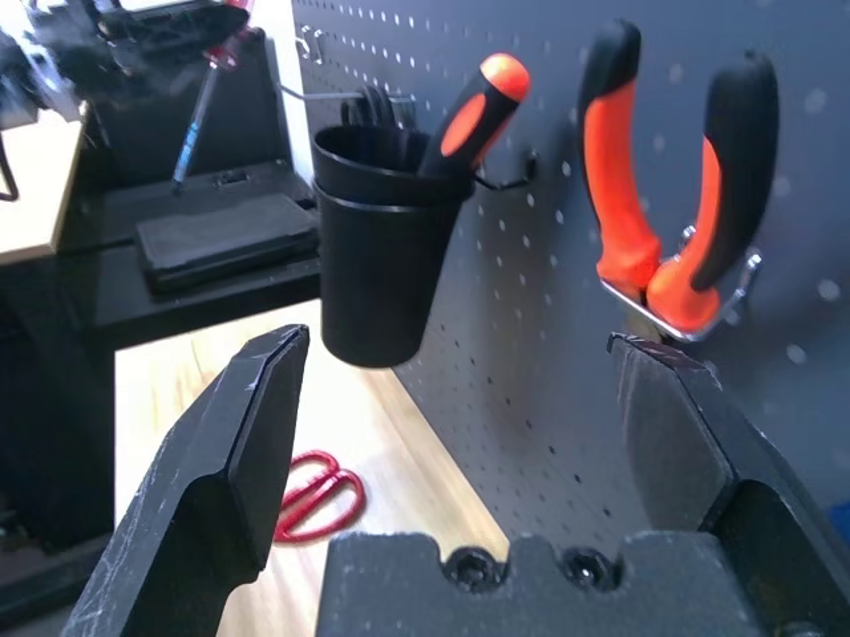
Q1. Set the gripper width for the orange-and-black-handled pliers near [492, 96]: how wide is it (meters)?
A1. 0.023 meters wide.

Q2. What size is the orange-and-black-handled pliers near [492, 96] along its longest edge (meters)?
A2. 0.058 meters, roughly.

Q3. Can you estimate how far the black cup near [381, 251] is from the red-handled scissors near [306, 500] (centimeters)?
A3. It comes to 28.9 centimeters.

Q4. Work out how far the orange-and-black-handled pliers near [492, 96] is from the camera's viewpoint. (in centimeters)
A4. It's about 21.9 centimeters away.

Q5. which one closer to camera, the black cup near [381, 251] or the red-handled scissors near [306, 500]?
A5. It's the black cup.

